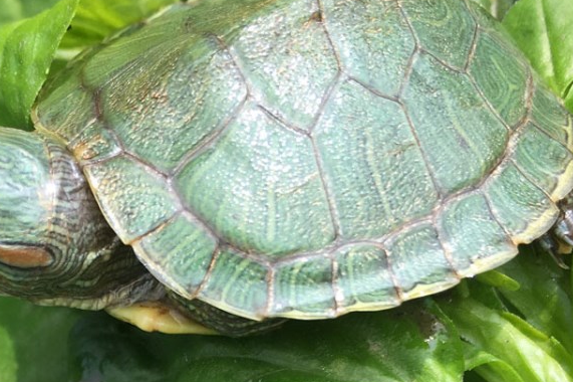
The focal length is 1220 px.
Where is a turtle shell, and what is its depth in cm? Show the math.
Pixel: (316, 144)
Endpoints: (39, 128), (569, 148)
Span in the image = sqrt((569 - 39)**2 + (148 - 128)**2) = 530 px
Real span ~ 5.1 cm
Distance = focal length * real span / span in the image = 1220 * 5.1 / 530 = 11.7 cm
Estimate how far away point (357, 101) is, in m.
0.117
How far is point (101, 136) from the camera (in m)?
0.121
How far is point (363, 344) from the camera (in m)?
0.118
